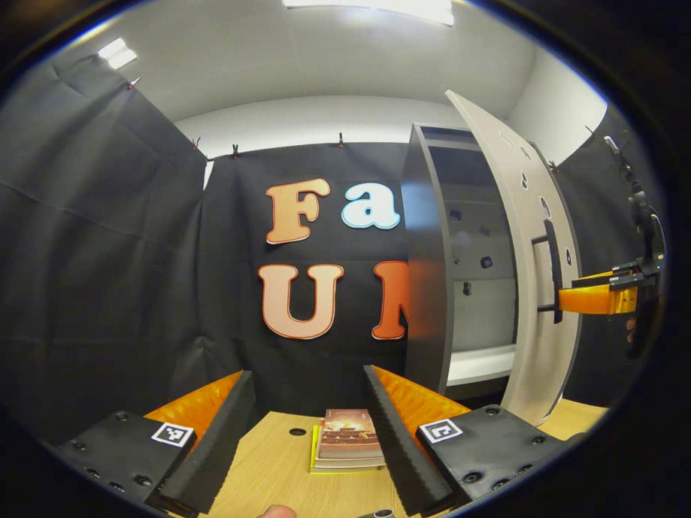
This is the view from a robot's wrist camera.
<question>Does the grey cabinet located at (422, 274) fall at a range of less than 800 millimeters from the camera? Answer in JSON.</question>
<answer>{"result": true}</answer>
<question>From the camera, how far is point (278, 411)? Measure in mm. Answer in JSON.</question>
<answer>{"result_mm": 750}</answer>
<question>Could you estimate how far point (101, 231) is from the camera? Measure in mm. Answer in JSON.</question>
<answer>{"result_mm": 405}</answer>
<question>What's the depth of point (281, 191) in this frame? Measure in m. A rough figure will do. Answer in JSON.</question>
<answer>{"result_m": 0.94}</answer>
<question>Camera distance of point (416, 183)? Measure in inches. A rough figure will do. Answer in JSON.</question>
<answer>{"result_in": 23}</answer>
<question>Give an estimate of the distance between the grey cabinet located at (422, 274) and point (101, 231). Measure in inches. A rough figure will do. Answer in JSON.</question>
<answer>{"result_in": 35}</answer>
